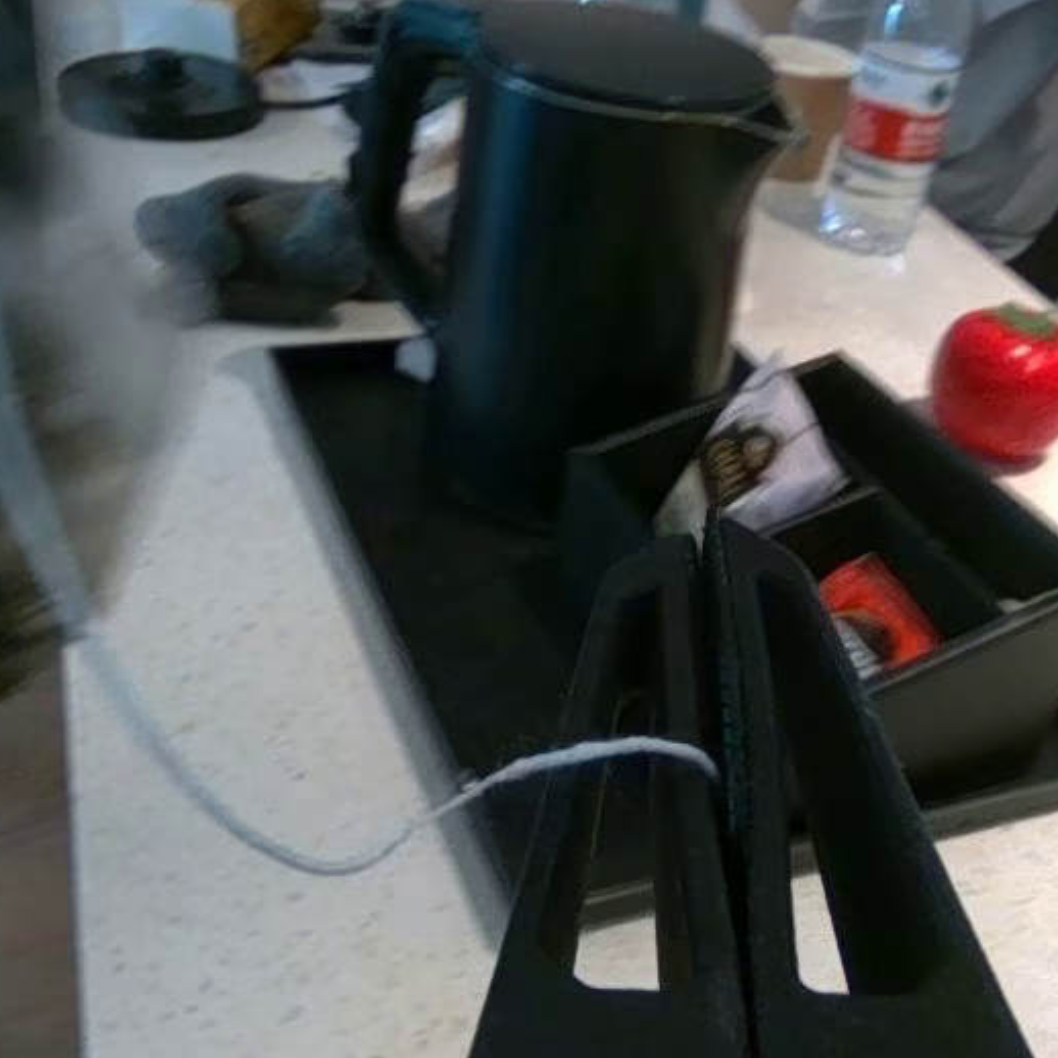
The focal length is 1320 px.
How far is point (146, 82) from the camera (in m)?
0.92
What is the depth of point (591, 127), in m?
0.48
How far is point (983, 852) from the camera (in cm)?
45.9
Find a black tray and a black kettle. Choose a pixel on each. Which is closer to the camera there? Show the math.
Black tray: at (468, 574), depth ≈ 54.2 cm
Black kettle: at (621, 105), depth ≈ 47.8 cm
Compare the depths: 47.8 < 54.2
Closer: black kettle
